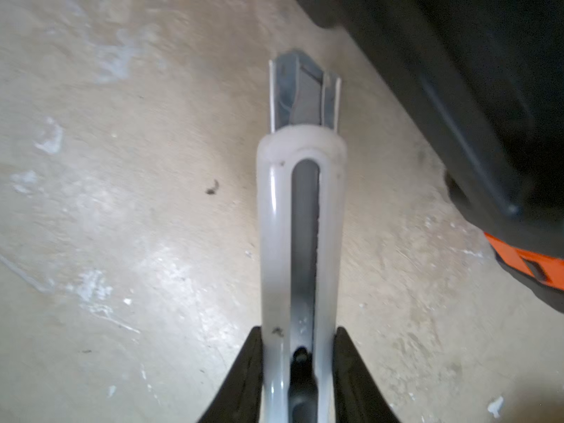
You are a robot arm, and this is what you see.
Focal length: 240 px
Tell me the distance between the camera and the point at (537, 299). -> ~20.8 centimeters
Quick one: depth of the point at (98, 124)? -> ~11.4 centimeters
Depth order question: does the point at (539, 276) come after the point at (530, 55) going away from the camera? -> yes
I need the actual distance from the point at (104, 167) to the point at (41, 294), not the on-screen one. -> ~6.9 centimeters
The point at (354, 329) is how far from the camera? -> ~17.4 centimeters
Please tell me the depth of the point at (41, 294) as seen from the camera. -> ~12.9 centimeters
